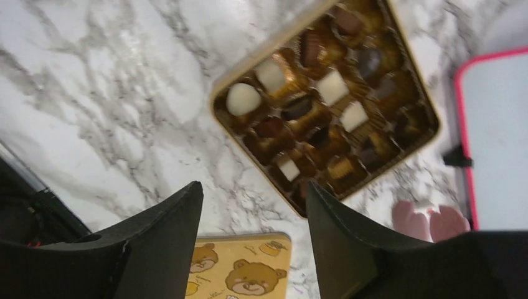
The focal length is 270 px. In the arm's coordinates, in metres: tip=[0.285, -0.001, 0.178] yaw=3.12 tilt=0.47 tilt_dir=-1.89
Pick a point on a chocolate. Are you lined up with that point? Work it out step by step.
Chocolate: at (270, 127)
Where the gripper would land: (238, 119)
Offset right in the picture ≈ 0.031 m
Offset up in the picture ≈ -0.009 m
Picture right, in the arm's axes = (cos(yaw), sin(yaw)) = (cos(3.12), sin(3.12)) = (-1.000, 0.022)
Picture up, in the arm's axes = (-sin(yaw), cos(yaw)) = (-0.022, -1.000)
Move = offset right · picture right + offset up · picture up = 0.031 · (-1.000, 0.022) + (-0.009) · (-0.022, -1.000) = (-0.031, 0.010) m
Target = tip + move = (0.285, -0.001) + (-0.031, 0.010) = (0.254, 0.009) m
Distance to move = √((-0.031)² + 0.010²) = 0.033 m
Lined up (within 0.02 m)? 0.033 ≥ 0.02, so no
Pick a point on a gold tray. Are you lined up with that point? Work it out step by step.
Gold tray: at (305, 146)
Where the gripper would land: (238, 119)
Offset right in the picture ≈ 0.071 m
Offset up in the picture ≈ -0.035 m
Picture right, in the arm's axes = (cos(yaw), sin(yaw)) = (cos(3.12), sin(3.12)) = (-1.000, 0.022)
Picture up, in the arm's axes = (-sin(yaw), cos(yaw)) = (-0.022, -1.000)
Move = offset right · picture right + offset up · picture up = 0.071 · (-1.000, 0.022) + (-0.035) · (-0.022, -1.000) = (-0.070, 0.037) m
Target = tip + move = (0.285, -0.001) + (-0.070, 0.037) = (0.215, 0.036) m
Distance to move = √((-0.070)² + 0.037²) = 0.079 m
Lined up (within 0.02 m)? 0.079 ≥ 0.02, so no
